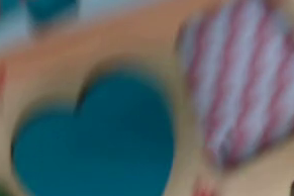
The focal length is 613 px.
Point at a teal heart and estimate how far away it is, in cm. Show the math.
Pixel: (97, 151)
Endpoints: (16, 131), (174, 154)
Size in pixels = sqrt((174 - 16)^2 + (154 - 131)^2) = 160 px
Actual size: about 4.1 cm
Distance = focal length * actual size / size in pixels = 613 * 4.1 / 160 = 15.7 cm
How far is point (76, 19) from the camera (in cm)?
16.3
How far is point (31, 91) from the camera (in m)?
0.161
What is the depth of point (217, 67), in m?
0.168
